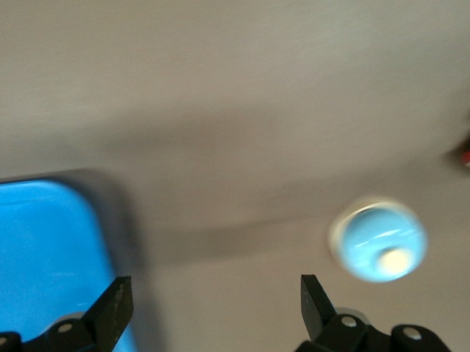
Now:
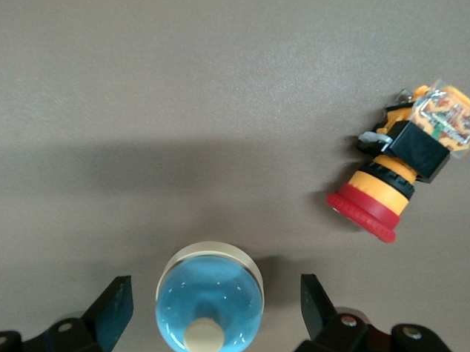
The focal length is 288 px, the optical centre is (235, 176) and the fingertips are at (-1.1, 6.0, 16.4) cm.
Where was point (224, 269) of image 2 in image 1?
[395, 220]
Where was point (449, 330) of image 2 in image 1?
out of view
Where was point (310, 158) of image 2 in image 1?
[446, 125]
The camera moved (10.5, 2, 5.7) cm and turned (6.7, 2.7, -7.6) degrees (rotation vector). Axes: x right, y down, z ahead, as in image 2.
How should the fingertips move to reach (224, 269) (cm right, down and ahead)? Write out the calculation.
Match in image 1: (395, 220)
Lens distortion: small
Corrected for the turn = (395, 220) rotated by (-6.7, -2.7, 7.6) degrees = (373, 274)
Parallax in x = 373 − 224 = 149 px
Pixels from centre = 373 − 235 = 138 px
Depth = (focal length × move right − pixels from centre × move ahead) / parallax = (288 × 10.5 − 138 × 5.7) / 149 = (3024 − 786.6) / 149 = 2237.4 / 149 = 15.0 cm
Right of the camera = (x − centre x) × depth / focal length = (224 − 235) × 15.0 / 288 = -0.6 cm
Down from the camera = (y − centre y) × depth / focal length = (269 − 176) × 15.0 / 288 = 4.8 cm
From the fingertips = (right, down, depth) − fingertips = (-0.6, 4.8, 15.0) − (-1.1, 6.0, 16.4) = (0.5, -1.2, -1.4) cm
Between the fingers? maybe
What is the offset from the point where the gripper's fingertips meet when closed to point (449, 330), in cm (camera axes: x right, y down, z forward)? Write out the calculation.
Match in image 1: out of view, so can't triangulate
Depth ≈ 17.7 cm
Right of the camera ≈ 13.3 cm
Down from the camera ≈ 9.6 cm
From the fingertips = (right, down, depth) − fingertips = (13.3, 9.6, 17.7) − (-1.1, 6.0, 16.4) = (14.4, 3.6, 1.3) cm
Between the fingers? no
